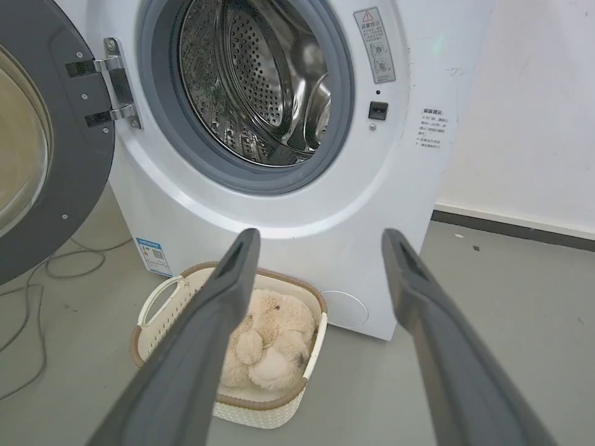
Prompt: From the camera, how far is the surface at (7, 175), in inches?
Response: It's about 16.0 in away.

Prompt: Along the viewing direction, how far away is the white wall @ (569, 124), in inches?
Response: It's roughly 28.0 in from the lens.

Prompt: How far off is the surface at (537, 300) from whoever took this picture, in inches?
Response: Roughly 28.9 in from the viewpoint.

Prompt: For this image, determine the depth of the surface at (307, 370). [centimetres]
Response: About 44.9 cm.

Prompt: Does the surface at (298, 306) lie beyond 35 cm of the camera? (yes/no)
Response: yes

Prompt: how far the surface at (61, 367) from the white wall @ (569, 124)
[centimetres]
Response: roughly 129.9 cm

